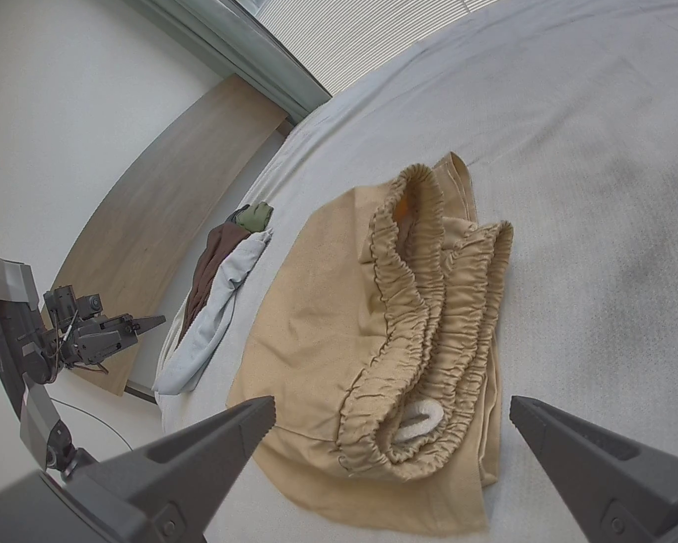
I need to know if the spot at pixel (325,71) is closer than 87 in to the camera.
yes
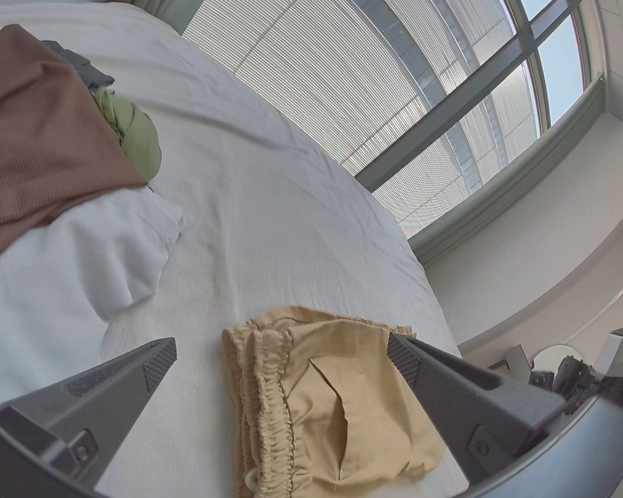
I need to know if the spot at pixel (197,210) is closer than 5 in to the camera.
no
